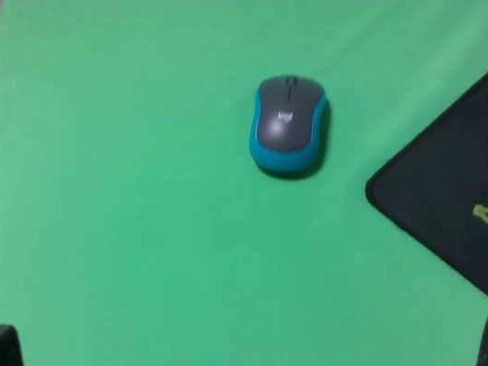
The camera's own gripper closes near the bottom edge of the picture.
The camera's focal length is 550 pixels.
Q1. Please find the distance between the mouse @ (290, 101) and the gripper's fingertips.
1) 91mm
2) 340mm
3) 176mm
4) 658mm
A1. 2

